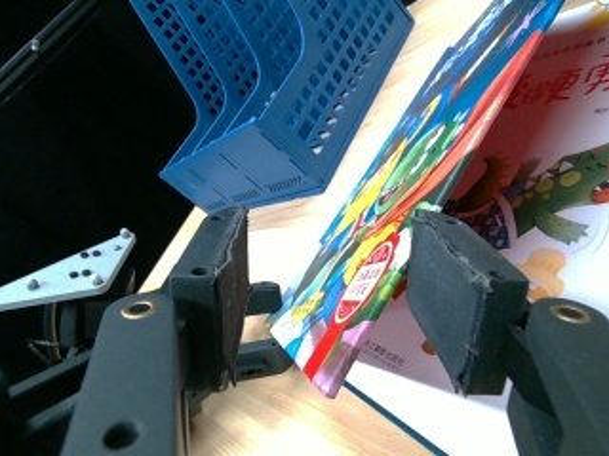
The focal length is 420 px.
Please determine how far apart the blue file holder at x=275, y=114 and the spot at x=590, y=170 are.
242 mm
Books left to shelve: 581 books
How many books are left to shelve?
There are 581 books left to shelve.
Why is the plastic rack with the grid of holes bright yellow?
It's blue, not yellow.
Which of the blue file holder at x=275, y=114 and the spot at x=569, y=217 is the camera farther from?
The blue file holder at x=275, y=114
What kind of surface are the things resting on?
A light wooden tabletop
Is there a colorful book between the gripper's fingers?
Yes, a colorful book is between the two dark fingers.
